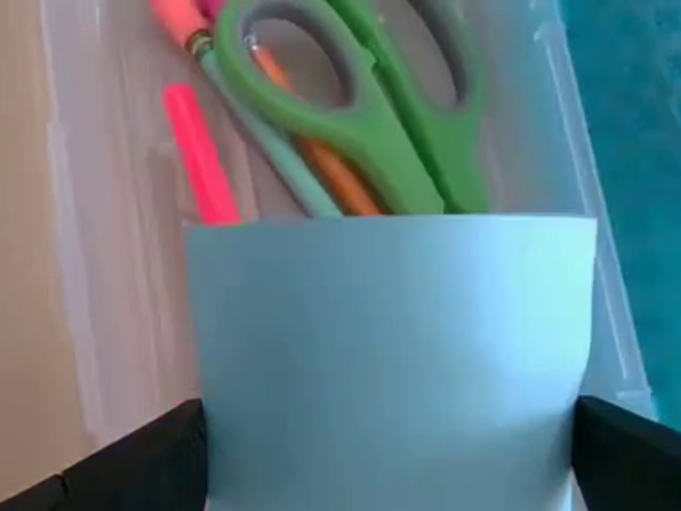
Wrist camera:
Operator: Checking: how far is the orange pencil located at <336, 175> from my camera right now?
Robot: 0.168 m.
Operator: Is it a move to the right to line the TCP up with the orange pencil located at <336, 175>? Return a boolean.
Robot: False
Operator: Can you tell how far the red-orange pen located at <199, 152> is from the camera?
Robot: 0.169 m.
Operator: Determine the left-right offset of the red-orange pen located at <199, 152> from the fingertips.
Robot: Left by 0.053 m.
